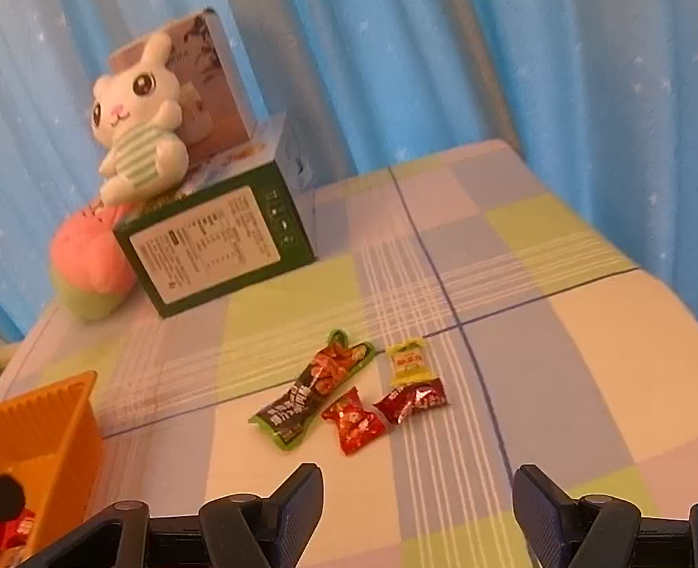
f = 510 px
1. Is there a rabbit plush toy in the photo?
Yes, there is.
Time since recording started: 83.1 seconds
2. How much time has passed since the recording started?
83.1 seconds
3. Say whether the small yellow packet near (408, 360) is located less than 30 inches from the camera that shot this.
Yes
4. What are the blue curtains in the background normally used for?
They are normally used to cover a window or screen off an area.
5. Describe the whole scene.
Several small wrapped snacks lie on a surface covered with a checked cloth, with two dark gripper jaws at the bottom edge. Behind them are boxes, a white bunny toy and a pink and green rounded object, and an orange container sits at the left. Blue curtains hang in the background.
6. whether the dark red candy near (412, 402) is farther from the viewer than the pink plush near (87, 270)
No
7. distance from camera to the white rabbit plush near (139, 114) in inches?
Approx. 20.7 inches
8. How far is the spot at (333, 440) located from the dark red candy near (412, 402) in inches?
Approx. 2.5 inches
